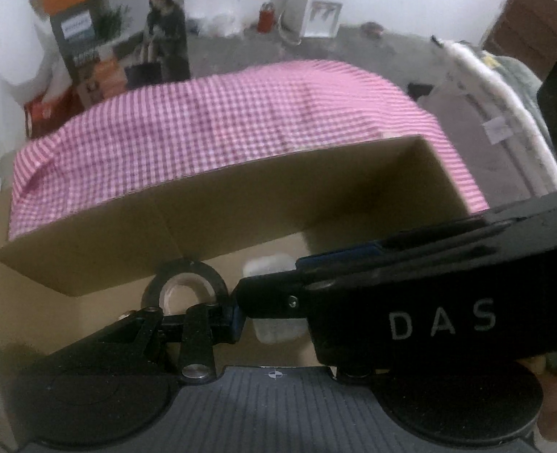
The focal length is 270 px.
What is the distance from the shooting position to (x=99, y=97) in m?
0.732

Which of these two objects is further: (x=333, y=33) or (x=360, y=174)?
(x=333, y=33)

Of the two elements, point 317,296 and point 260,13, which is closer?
point 317,296

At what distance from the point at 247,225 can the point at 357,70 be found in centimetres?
33.3

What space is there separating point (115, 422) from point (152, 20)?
37.74 inches

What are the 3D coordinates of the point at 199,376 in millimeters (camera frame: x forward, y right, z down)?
(60, -20, 38)

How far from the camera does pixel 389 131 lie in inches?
12.01

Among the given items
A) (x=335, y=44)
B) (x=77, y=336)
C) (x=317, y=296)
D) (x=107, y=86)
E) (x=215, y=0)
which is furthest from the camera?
(x=335, y=44)

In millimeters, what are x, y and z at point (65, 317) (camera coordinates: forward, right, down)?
(158, -169, 72)

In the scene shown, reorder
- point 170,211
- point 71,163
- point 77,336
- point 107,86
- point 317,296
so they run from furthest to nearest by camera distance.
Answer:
point 107,86
point 71,163
point 77,336
point 170,211
point 317,296

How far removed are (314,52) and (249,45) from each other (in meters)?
0.333

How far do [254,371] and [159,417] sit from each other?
28 mm

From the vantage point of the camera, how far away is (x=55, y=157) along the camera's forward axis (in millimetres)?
220

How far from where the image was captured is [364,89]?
1.135ft

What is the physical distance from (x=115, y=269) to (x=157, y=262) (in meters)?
0.034

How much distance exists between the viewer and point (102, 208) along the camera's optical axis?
0.116 metres

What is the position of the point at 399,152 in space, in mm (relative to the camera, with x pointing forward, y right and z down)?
(176, 86, -53)

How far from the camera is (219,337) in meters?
0.100

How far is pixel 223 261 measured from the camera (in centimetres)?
22.2

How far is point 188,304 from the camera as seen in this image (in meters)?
0.195

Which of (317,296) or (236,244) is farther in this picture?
(236,244)

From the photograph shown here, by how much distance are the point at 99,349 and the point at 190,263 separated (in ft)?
0.464

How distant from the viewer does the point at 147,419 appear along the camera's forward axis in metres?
0.040
